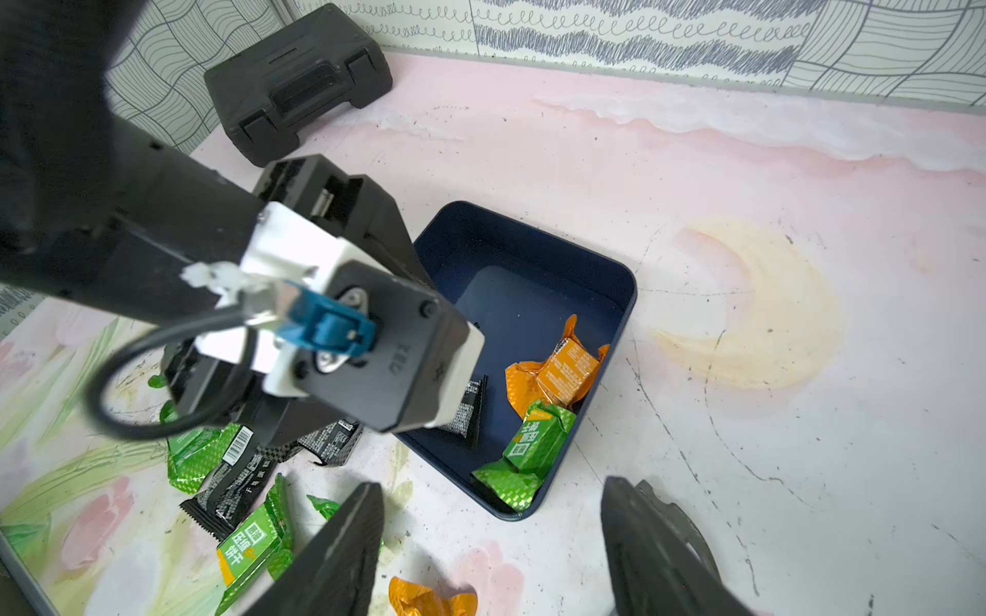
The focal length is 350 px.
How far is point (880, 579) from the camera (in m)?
0.205
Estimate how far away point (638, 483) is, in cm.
24.2
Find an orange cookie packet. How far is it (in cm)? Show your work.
Location: (560, 379)
Edge pixels: (514, 407), (585, 349)
Size in the image = sqrt((585 - 514)**2 + (407 - 349)**2) = 92 px
Real size ~ 7.1 cm
Distance from the camera = focal length * real size / size in the image = 350 * 7.1 / 92 = 27.0 cm
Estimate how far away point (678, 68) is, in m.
0.447
